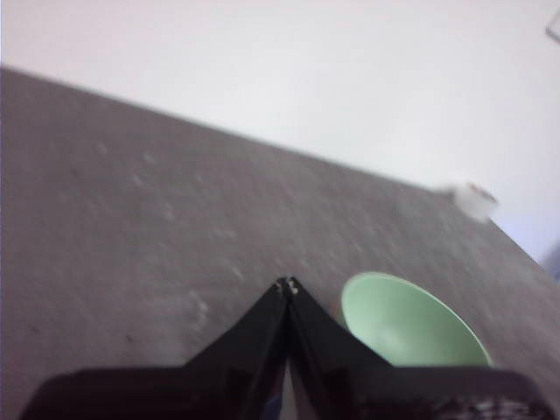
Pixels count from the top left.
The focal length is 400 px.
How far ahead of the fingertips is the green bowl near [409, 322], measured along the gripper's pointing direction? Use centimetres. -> 24.7
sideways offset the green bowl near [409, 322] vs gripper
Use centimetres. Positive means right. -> 13.3
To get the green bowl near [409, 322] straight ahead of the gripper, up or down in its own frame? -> down
